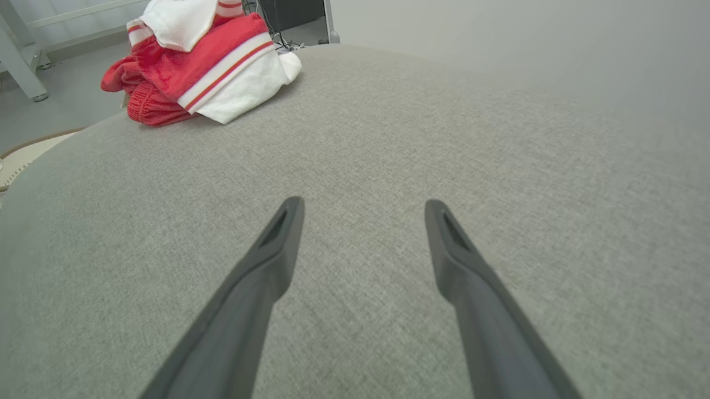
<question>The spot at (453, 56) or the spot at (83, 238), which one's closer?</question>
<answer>The spot at (83, 238).</answer>
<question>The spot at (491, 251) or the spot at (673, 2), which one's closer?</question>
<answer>The spot at (491, 251).</answer>
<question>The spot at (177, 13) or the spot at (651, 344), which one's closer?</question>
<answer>The spot at (651, 344).</answer>
